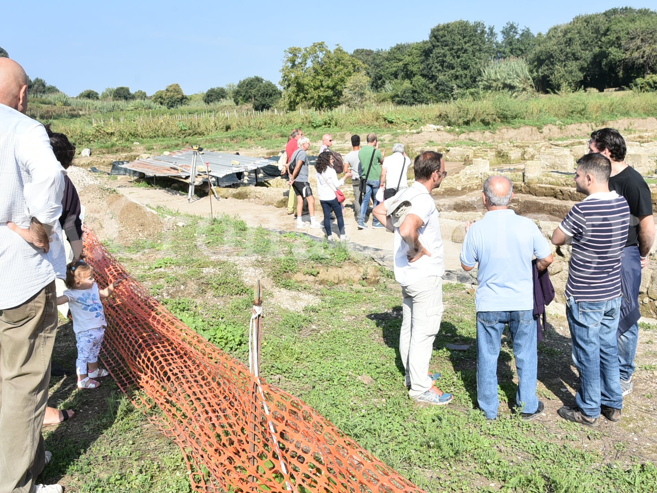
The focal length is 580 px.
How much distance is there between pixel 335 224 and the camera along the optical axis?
11.3 metres

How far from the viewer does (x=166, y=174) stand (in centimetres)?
1679

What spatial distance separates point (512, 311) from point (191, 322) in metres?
3.05

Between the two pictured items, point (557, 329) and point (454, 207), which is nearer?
point (557, 329)

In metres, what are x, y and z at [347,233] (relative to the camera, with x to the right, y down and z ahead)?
(0.34, -0.24, 10.34)

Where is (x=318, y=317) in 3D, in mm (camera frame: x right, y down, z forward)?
(-95, 733, 6095)

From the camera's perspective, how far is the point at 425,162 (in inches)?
155

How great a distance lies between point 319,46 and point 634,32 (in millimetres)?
27718

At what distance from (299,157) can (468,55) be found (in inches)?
2238

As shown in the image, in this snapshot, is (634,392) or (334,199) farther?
(334,199)

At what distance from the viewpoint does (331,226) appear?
390 inches

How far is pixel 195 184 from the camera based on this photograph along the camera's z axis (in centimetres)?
1593

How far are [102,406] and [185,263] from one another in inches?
146

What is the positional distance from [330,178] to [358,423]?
5.57 m

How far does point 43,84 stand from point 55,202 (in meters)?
88.4

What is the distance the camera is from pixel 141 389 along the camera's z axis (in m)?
4.31

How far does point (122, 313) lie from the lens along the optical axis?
508cm

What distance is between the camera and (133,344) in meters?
4.66

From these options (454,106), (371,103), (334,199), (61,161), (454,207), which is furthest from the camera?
(371,103)

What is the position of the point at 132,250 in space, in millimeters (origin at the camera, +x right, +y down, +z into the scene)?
(-2863, 59, 8682)

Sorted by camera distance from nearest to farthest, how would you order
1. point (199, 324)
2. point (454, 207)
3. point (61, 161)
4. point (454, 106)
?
point (61, 161)
point (199, 324)
point (454, 207)
point (454, 106)

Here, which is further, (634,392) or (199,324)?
(199,324)

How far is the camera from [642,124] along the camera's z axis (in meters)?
32.7
